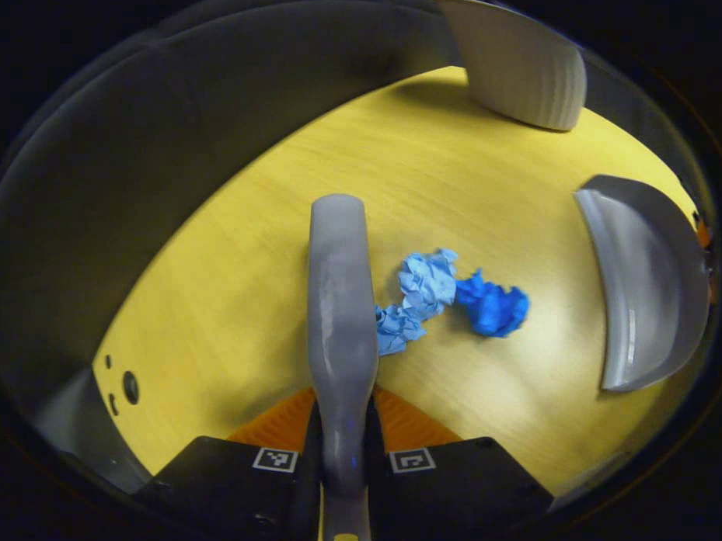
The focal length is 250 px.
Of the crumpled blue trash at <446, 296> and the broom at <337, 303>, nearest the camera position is the broom.
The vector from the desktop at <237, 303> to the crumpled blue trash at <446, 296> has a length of seventeen centimetres.
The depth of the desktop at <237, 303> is twenty centimetres.
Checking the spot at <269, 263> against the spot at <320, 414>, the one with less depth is the spot at <320, 414>.
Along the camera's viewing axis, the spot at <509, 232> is eighteen centimetres out.
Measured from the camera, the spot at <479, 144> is twenty-three centimetres away.
